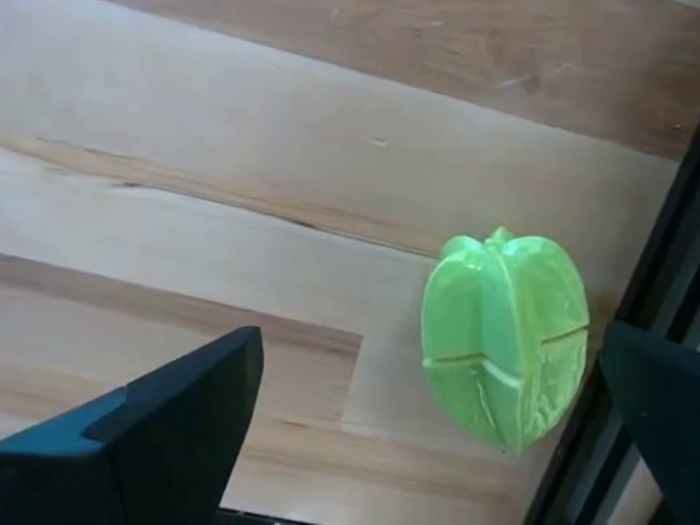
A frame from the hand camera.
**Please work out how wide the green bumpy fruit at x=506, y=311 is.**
5.0 centimeters, roughly.

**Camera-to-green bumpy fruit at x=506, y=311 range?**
I'd estimate 13.2 centimeters.

